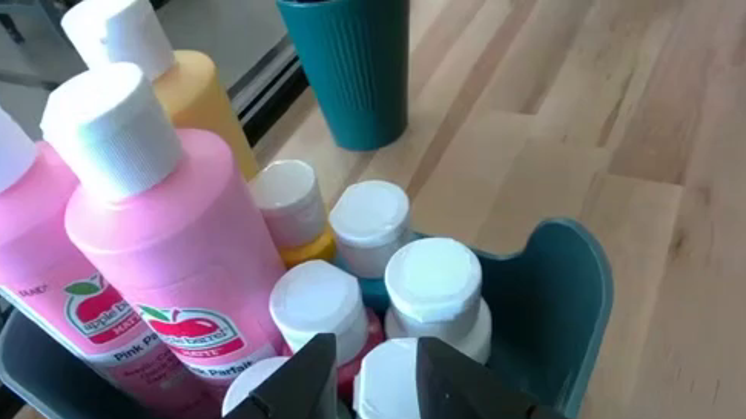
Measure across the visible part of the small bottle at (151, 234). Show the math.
Real span ~ 4.6 cm
Opposite edges: (106, 276), (233, 160)
Apparent span = sqrt((233 - 106)**2 + (276 - 160)**2) = 172 px
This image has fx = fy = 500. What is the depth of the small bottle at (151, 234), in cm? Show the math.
Distance from the camera = focal length * real span / apparent span = 500 * 4.6 / 172 = 13.4 cm
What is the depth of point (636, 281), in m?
0.24
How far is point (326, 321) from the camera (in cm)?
14.0
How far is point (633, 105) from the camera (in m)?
0.31
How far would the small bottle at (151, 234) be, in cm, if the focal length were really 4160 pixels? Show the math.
Distance from the camera = focal length * real span / apparent span = 4160 * 4.6 / 172 = 111.3 cm
